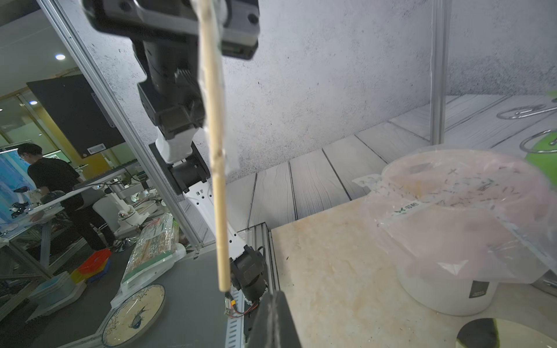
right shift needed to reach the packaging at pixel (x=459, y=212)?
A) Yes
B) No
A) Yes
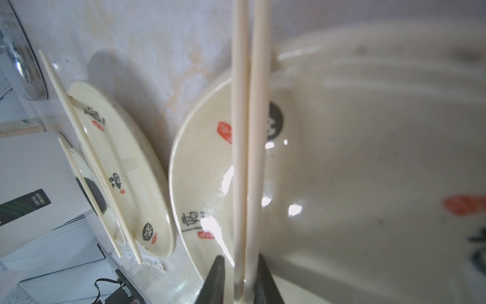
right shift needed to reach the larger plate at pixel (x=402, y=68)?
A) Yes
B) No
A) Yes
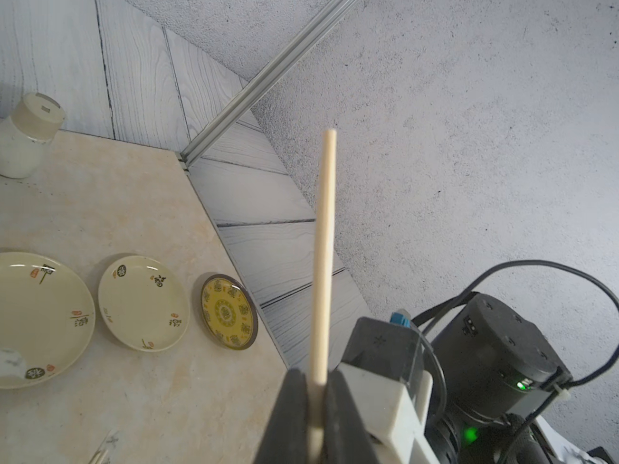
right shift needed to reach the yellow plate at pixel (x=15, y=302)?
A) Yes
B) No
B) No
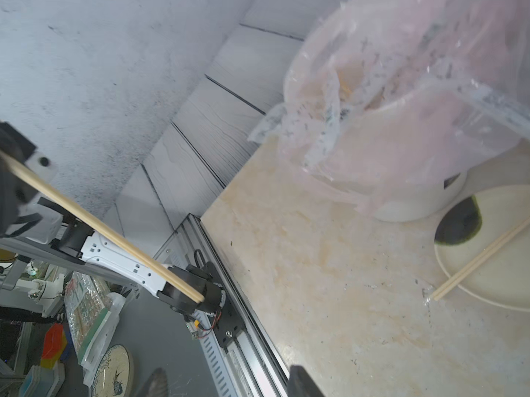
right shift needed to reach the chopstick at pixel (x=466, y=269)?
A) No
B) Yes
B) Yes
